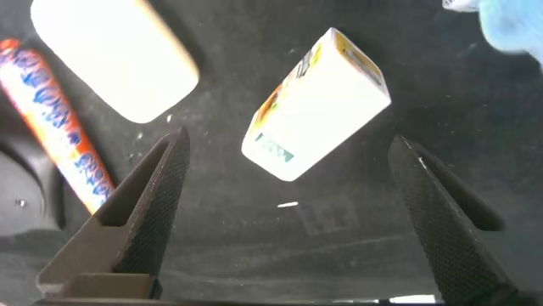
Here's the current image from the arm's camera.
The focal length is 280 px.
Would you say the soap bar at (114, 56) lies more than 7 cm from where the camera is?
yes

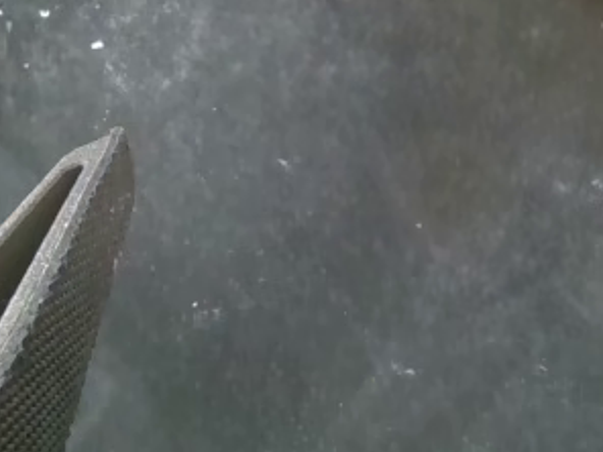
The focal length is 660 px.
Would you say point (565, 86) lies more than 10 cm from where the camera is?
yes

